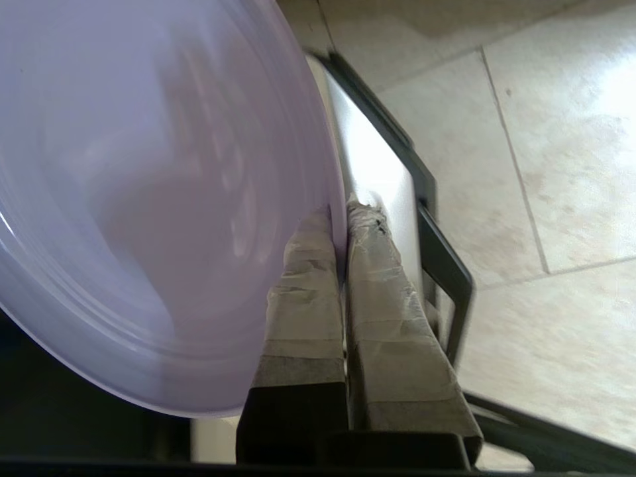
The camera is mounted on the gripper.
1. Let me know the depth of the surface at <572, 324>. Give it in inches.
25.9in
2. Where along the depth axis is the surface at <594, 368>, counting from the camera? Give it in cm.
66.0cm
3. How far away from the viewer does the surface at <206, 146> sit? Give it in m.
0.172m
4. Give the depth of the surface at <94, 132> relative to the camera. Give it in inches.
7.1in
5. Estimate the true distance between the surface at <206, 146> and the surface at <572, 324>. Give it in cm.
67.2cm
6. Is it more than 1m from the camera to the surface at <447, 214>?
no
